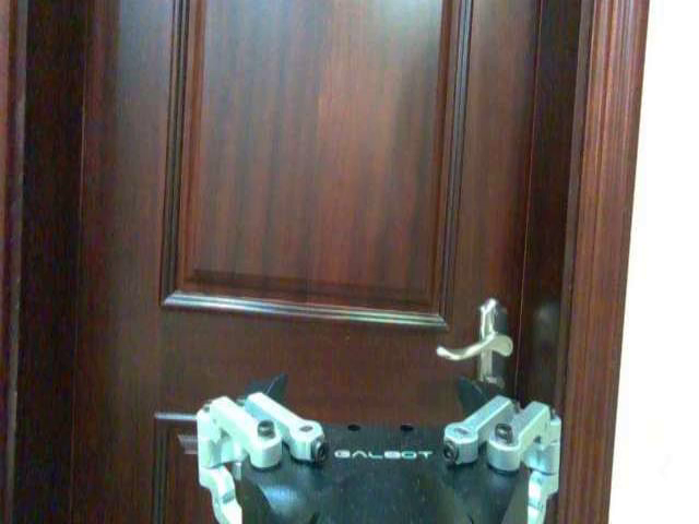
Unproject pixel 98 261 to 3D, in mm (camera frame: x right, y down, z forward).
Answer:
(-375, -4, 517)

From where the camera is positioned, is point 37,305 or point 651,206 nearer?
point 37,305

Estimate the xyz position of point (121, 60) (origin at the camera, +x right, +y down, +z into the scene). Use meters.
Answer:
(-0.341, -0.224, 0.518)

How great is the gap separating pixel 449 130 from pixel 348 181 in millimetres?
171

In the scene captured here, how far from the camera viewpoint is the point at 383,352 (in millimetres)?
559

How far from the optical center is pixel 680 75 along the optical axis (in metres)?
0.492

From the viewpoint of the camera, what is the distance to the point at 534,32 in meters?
0.569

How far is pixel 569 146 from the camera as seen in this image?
0.489 m

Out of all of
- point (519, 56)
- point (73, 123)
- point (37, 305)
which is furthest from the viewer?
point (519, 56)

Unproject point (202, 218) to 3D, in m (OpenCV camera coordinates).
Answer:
(-0.230, -0.052, 0.535)

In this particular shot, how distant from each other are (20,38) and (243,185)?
0.275 meters

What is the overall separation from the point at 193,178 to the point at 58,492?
1.246 feet

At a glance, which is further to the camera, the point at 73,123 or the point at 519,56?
the point at 519,56

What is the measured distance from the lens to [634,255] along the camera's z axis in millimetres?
490

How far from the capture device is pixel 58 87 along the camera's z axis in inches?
18.25

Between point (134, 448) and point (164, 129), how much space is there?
0.360 m

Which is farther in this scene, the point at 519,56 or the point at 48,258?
the point at 519,56

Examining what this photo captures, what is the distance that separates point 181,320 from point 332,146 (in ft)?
0.988

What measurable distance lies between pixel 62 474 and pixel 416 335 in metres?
0.533

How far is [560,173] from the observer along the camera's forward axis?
1.651 ft

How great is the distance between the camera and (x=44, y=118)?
44.6 cm

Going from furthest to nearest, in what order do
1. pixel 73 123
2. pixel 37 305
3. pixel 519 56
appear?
1. pixel 519 56
2. pixel 73 123
3. pixel 37 305

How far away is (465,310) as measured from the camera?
0.569 metres
